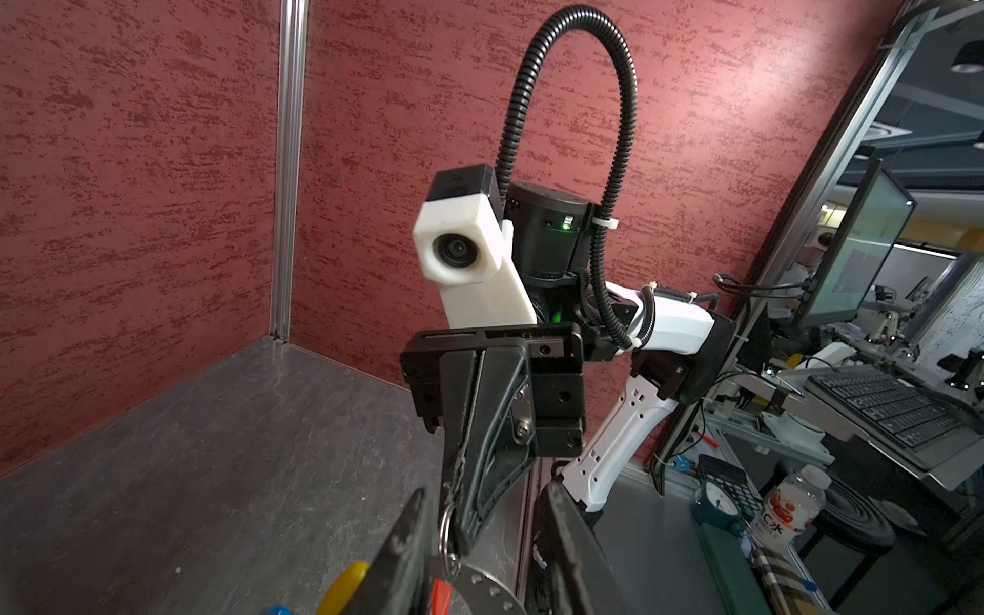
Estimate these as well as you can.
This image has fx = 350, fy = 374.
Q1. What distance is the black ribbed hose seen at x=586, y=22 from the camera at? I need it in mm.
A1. 151 mm

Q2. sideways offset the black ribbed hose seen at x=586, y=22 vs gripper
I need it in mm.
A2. Right 45 mm

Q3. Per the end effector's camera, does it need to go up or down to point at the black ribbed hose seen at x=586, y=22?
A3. Up

